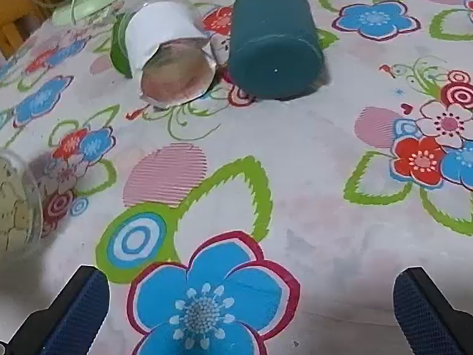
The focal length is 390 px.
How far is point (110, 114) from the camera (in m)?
0.320
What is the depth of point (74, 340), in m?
0.085
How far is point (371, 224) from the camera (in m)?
0.181
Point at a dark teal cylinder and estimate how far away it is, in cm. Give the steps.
Pixel: (276, 54)
Edges: (229, 41), (318, 41)
Span in pixels = 318 - 229 = 89 px
Real span ≈ 5.9 cm
Depth = focal length · real span / span in pixels = 390 · 5.9 / 89 = 25.9 cm
